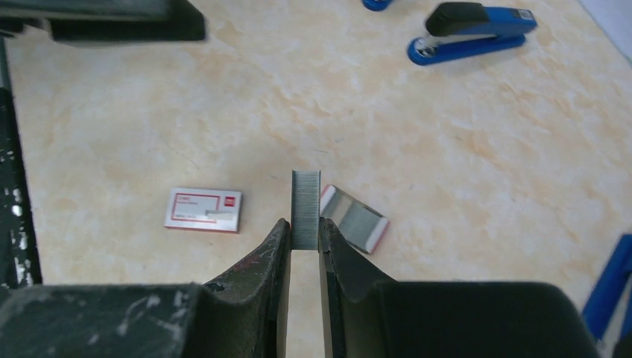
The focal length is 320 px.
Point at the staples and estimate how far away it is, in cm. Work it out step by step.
Pixel: (305, 196)
Edges: (304, 249), (306, 171)
Apparent size = sqrt((306 - 304)^2 + (249 - 171)^2) = 78 px
True size ≈ 3.4 cm
Distance from the camera = focal length * true size / apparent size = 320 * 3.4 / 78 = 13.9 cm
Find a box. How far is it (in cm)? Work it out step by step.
Pixel: (203, 209)
Edges: (168, 207), (239, 211)
Apparent size = sqrt((239 - 168)^2 + (211 - 207)^2) = 71 px
True size ≈ 6.8 cm
Distance from the camera = focal length * true size / apparent size = 320 * 6.8 / 71 = 30.6 cm
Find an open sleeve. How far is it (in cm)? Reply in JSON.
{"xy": [355, 218], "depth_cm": 31.8}
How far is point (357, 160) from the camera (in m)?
0.345
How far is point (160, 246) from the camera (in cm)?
30.7
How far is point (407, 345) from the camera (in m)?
0.030
